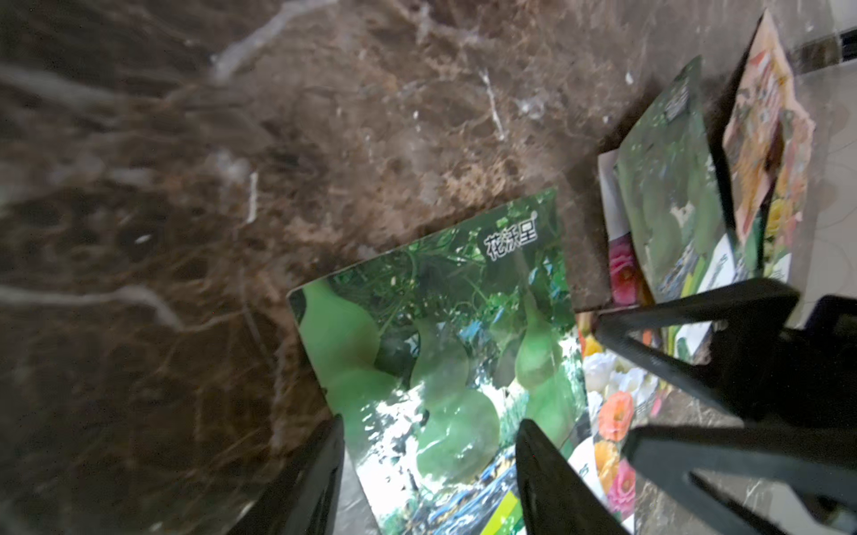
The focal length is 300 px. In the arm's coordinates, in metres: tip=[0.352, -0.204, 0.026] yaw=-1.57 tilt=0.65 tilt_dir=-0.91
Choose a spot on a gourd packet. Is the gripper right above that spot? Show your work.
Gourd packet: pixel (431, 334)
Where the gripper would land: (403, 412)
Gap right in the picture ≈ 0.010 m
Gap up in the picture ≈ 0.026 m
Picture right, in the arm's axes = (cos(yaw), sin(yaw)) = (cos(-1.57), sin(-1.57)) = (0.001, -1.000)
Picture up, in the arm's axes = (-sin(yaw), cos(yaw)) = (1.000, 0.001)
Move = gap right · picture right + gap up · picture up = 0.010 · (0.001, -1.000) + 0.026 · (1.000, 0.001) = (0.026, -0.010) m
Target = tip + move = (0.352, -0.204) + (0.026, -0.010) = (0.378, -0.214) m
Distance to move = √(0.026² + (-0.010)²) = 0.028 m
Lined up (within 0.02 m)? 0.028 ≥ 0.02, so no
